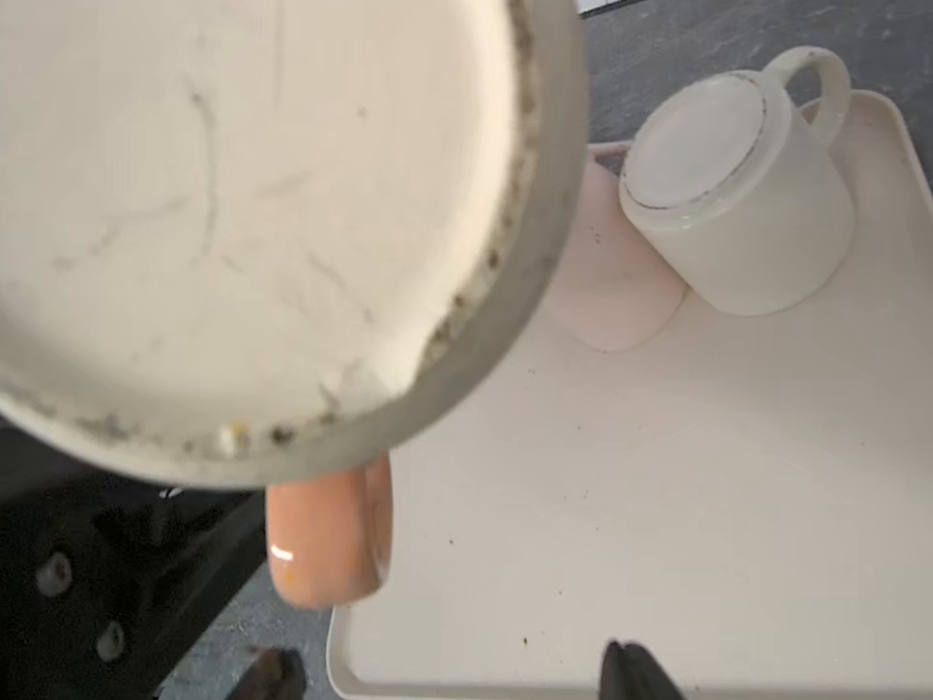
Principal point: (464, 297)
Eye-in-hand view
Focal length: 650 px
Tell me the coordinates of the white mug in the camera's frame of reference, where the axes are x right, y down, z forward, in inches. (4.7, -1.6, 10.6)
